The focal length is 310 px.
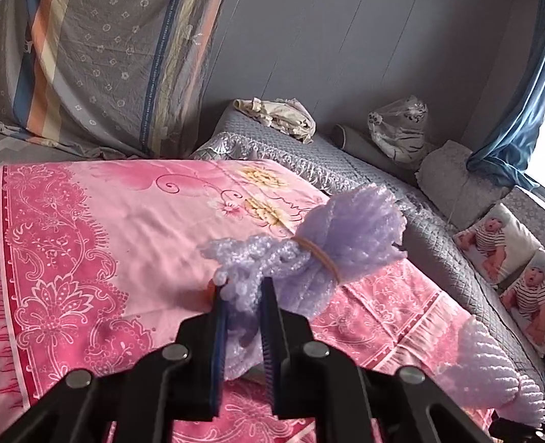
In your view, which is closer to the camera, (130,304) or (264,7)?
(130,304)

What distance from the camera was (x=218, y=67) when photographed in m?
1.982

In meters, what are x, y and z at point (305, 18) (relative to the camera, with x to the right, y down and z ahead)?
(0.265, -1.426, 1.865)

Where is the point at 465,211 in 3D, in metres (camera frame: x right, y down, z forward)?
(1.243, -0.054, 1.732)

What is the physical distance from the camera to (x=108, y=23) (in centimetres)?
130.9

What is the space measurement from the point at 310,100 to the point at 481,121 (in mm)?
1589

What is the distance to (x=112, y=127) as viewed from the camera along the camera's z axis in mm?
1617

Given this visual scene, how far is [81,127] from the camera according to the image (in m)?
1.575

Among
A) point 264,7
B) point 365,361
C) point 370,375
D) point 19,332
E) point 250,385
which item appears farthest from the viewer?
point 264,7

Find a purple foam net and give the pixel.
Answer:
(322,256)

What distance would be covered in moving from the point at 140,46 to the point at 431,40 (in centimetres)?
217.2

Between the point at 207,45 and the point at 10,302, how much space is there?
5.641 feet

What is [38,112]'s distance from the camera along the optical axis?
1.465 metres

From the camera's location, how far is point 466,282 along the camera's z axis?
3.391 feet

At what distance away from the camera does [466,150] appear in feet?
6.502

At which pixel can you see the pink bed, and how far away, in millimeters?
(78, 256), 290 millimeters

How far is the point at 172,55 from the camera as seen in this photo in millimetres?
1468

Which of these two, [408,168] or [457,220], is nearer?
[457,220]

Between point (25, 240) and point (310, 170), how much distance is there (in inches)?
49.80
